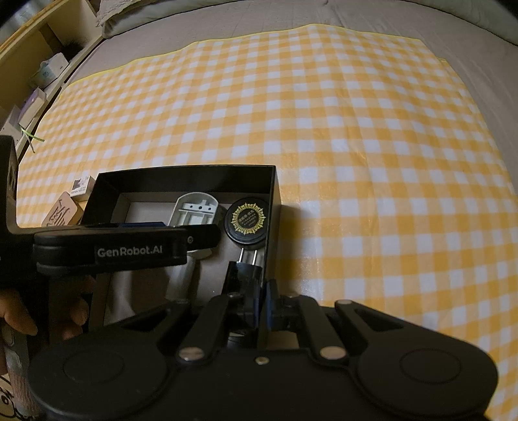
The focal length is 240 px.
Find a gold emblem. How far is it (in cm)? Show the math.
Position in the image: (249, 222)
Edge pixels: (235, 229), (261, 208)
Span in the image = √((261 - 235)² + (229 - 208)²) = 33 px
True span ≈ 3.3 cm
Distance from the camera = focal length × true span / span in the image = 240 × 3.3 / 33 = 24.0 cm
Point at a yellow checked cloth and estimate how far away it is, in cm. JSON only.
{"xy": [400, 218], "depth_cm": 22.8}
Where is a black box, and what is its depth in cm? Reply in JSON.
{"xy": [142, 195], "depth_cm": 27.2}
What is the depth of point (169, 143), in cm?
32.0
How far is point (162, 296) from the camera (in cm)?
23.8
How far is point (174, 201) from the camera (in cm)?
27.4
